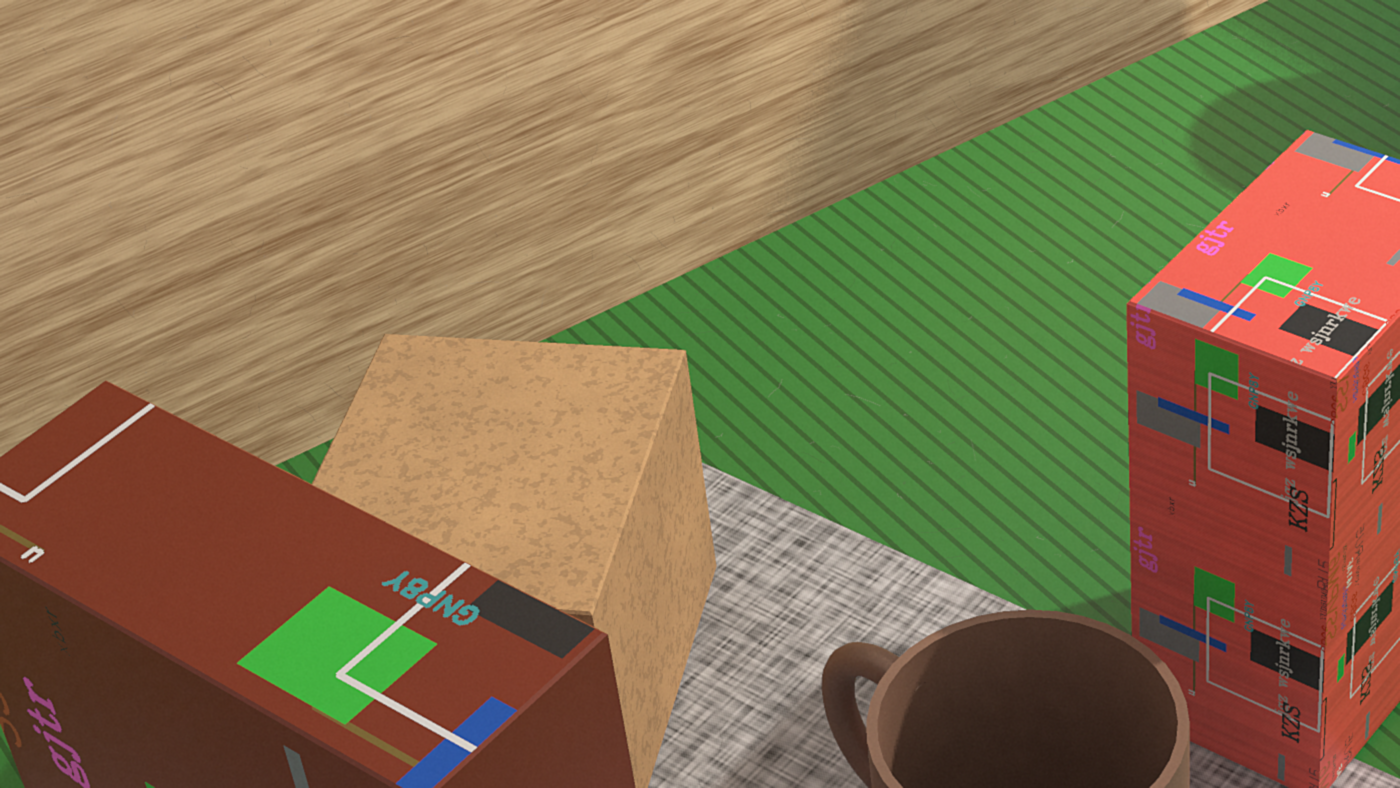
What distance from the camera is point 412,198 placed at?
50.42 inches

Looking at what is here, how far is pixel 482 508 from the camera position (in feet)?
2.750

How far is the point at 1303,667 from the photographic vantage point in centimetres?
80.8

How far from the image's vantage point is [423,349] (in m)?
0.902

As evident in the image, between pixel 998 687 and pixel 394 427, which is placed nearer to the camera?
pixel 998 687

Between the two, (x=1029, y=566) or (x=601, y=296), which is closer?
(x=1029, y=566)

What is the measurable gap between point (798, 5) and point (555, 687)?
79.0cm

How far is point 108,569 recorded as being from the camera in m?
0.647

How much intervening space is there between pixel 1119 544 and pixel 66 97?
1.607 ft

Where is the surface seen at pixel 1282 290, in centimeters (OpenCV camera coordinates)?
(16.0, -2.8, 76.7)

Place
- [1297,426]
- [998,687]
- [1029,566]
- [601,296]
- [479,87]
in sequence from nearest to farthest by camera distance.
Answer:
1. [1297,426]
2. [998,687]
3. [1029,566]
4. [479,87]
5. [601,296]

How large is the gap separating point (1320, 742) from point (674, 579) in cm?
20.7

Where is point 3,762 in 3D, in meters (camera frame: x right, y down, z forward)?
(-0.228, 0.121, 0.915)

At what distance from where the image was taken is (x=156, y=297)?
1.231m

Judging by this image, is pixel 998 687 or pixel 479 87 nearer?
pixel 998 687

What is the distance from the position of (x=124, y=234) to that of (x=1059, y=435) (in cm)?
44.3

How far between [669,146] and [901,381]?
1.192 feet

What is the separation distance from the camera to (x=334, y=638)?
2.035 feet

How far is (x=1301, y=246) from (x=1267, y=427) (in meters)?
0.055

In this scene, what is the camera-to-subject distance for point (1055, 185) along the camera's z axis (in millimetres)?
1099

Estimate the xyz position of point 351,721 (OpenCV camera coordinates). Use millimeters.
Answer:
(-75, 70, 600)

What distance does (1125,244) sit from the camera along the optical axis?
1.065m

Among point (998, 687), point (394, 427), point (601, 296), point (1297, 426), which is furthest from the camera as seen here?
point (601, 296)
